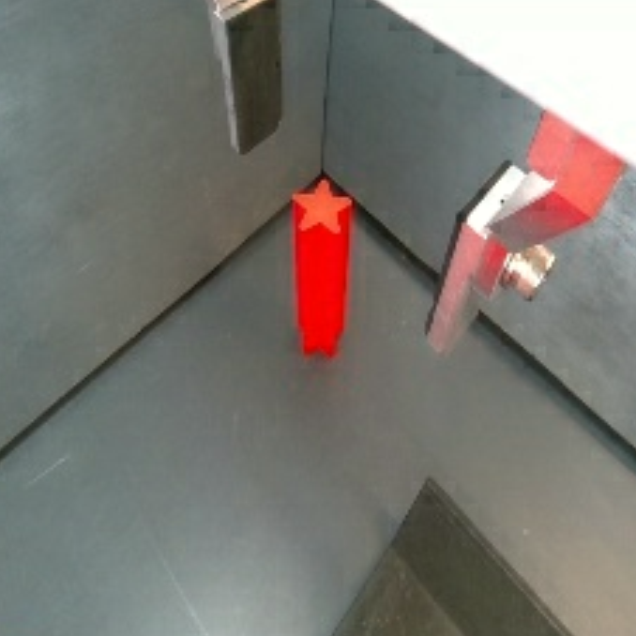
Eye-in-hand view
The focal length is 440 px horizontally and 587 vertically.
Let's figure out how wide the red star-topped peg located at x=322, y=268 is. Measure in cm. 3.4 centimeters wide.
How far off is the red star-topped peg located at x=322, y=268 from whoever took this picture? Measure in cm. The camera is 27.2 centimeters from the red star-topped peg located at x=322, y=268.
